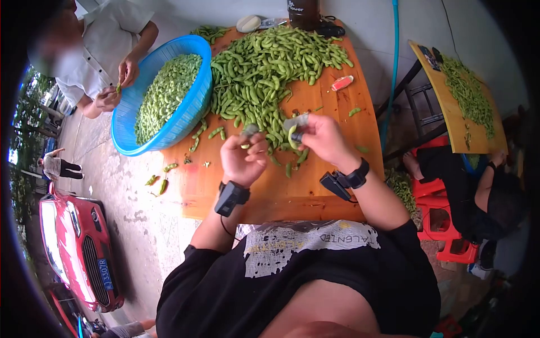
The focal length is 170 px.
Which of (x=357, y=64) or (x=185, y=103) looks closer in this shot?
(x=185, y=103)

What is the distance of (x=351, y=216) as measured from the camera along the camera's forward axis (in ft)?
1.263

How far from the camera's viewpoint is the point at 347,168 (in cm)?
29.5

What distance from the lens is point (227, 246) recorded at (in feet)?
1.148

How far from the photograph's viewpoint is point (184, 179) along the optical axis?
46.1 centimetres

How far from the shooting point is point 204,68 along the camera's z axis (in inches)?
13.33

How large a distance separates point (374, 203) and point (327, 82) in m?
0.359

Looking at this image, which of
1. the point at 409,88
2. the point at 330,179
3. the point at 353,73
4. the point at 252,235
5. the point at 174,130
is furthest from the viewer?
the point at 409,88

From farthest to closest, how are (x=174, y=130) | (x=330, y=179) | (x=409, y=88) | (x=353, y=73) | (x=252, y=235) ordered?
1. (x=409, y=88)
2. (x=353, y=73)
3. (x=174, y=130)
4. (x=330, y=179)
5. (x=252, y=235)

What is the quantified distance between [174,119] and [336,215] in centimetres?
44.0

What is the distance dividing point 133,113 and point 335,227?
74.3cm

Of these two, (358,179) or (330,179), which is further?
(330,179)

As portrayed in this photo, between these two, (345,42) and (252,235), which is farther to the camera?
(345,42)

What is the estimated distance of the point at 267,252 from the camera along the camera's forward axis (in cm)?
24.7

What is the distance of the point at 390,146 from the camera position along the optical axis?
118.7 centimetres

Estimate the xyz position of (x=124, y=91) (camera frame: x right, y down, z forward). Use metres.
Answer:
(-0.576, -0.290, 0.420)

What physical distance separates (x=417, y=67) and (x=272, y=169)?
92.8cm

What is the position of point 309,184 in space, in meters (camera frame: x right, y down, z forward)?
(0.083, 0.041, 0.410)

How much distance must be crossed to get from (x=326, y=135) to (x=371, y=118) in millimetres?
228

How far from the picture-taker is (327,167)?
1.337 feet

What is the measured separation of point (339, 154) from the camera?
0.951ft

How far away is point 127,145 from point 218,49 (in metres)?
0.490

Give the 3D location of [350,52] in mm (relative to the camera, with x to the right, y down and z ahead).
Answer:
(267, -404, 467)
